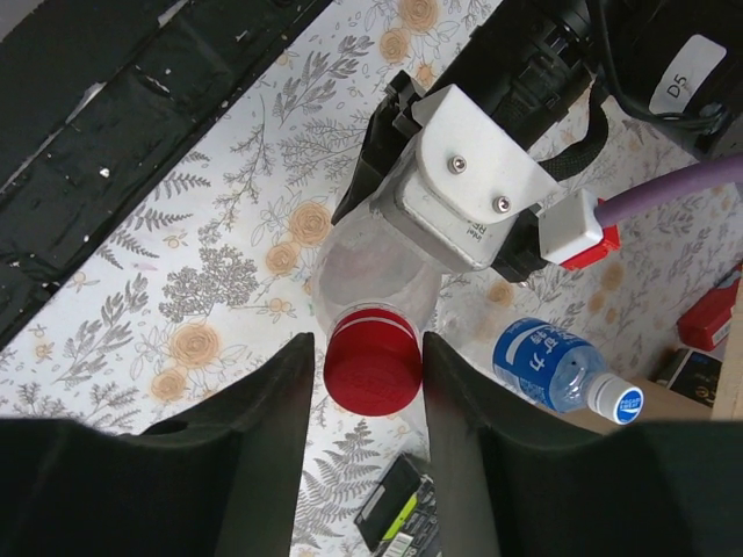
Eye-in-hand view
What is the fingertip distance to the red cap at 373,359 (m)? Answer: 0.016 meters.
